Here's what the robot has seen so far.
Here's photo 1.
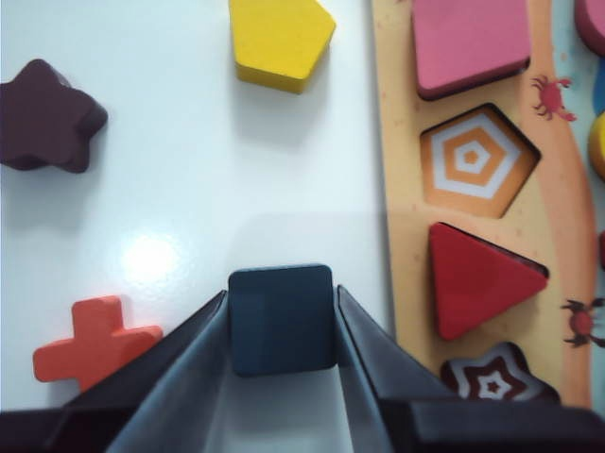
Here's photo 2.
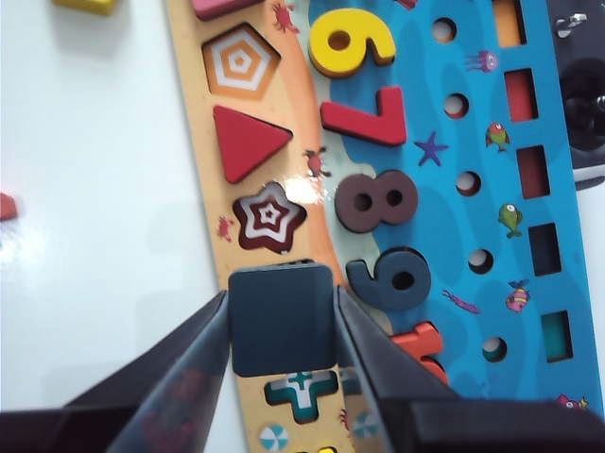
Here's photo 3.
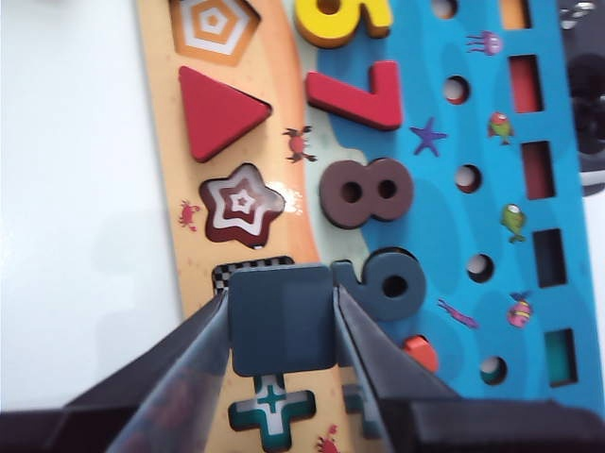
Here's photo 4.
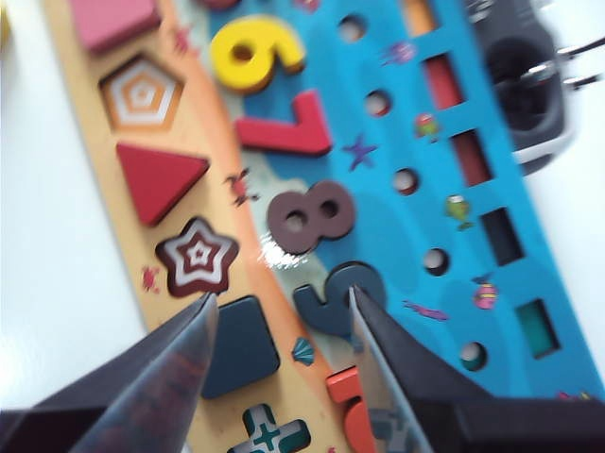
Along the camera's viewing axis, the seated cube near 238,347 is 181 mm out.
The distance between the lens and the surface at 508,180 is 205 mm.
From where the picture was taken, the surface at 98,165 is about 193 mm away.
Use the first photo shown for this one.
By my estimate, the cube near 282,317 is 117 mm from the camera.
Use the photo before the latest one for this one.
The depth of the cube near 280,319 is 115 mm.
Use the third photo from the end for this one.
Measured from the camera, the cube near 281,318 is 114 mm away.
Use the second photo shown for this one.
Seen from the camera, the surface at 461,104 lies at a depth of 218 mm.
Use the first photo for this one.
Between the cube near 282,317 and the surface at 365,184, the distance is 61 mm.
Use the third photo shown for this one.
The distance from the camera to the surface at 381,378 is 71 mm.
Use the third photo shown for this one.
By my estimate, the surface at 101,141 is 175 mm from the camera.
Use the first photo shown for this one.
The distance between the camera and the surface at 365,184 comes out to 154 mm.
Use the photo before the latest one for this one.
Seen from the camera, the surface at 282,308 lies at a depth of 115 mm.
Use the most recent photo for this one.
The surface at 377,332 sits 90 mm from the camera.
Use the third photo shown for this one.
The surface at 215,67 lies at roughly 180 mm from the camera.
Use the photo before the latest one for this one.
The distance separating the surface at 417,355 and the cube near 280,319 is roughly 91 mm.
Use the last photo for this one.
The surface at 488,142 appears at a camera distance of 205 mm.
